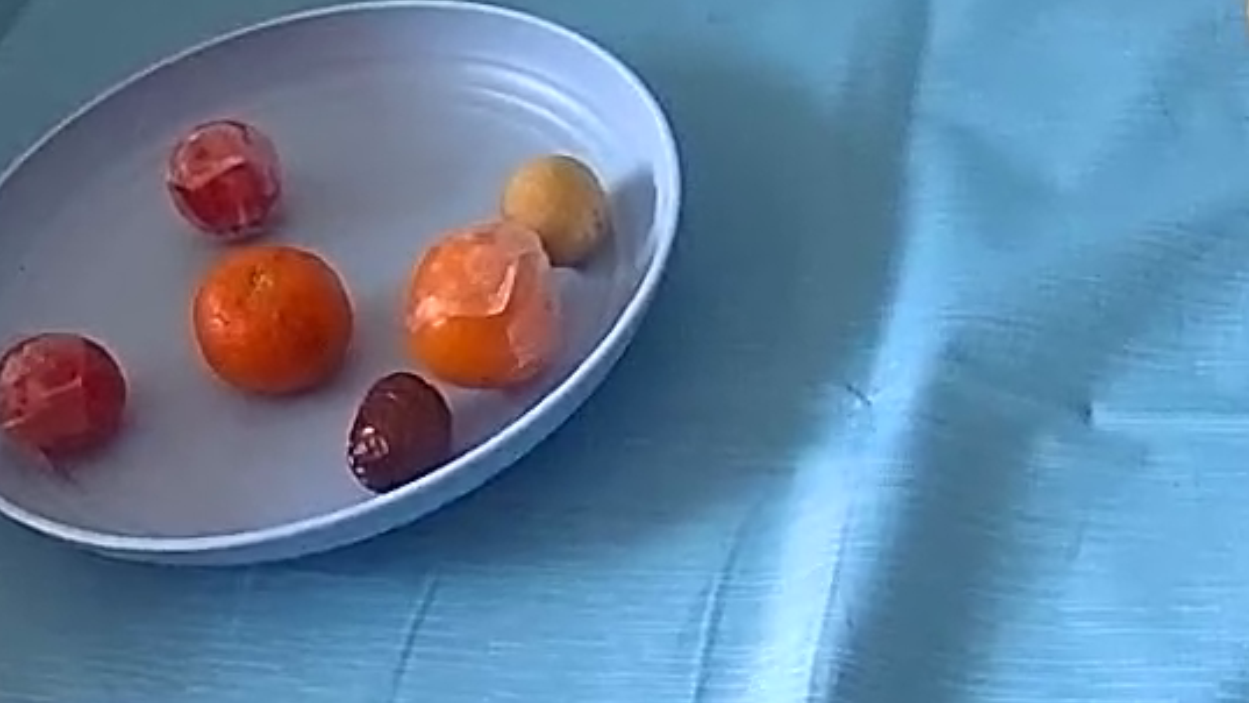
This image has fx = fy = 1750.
(1) Any idea how wide the orange fruit at (273, 322) is? A rough figure will do. Tell me briefly.
Solution: Width-wise, the orange fruit at (273, 322) comes in at 4 centimetres.
(2) Quick one: depth of the orange fruit at (273, 322)? A rough figure will do. Answer in a sentence.
Solution: The scene depth at the orange fruit at (273, 322) is 41 centimetres.
